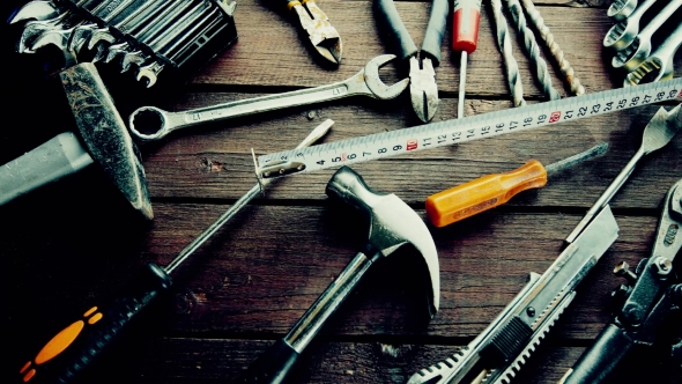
How much jaw opening does the screwdriver shaft at (461, 86) require? No need to be exact.
Answer:
Approximately 5 millimeters.
The length of the screwdriver at (498, 189) is what? No need to be exact.
Answer:
Approximately 130 millimeters.
How wide is the hammer head at (105, 133) from the gripper's point of view? No need to be exact.
Answer:
Approximately 28 millimeters.
With the gripper opened to 10 millimeters, will the screwdriver at (498, 189) fit between the fingers? Write 1 for yes and 0 for no.
Answer:
0
Bigger object, the metal tool at (266, 103) or the hammer head at (105, 133)? answer pls
Answer:
The metal tool.
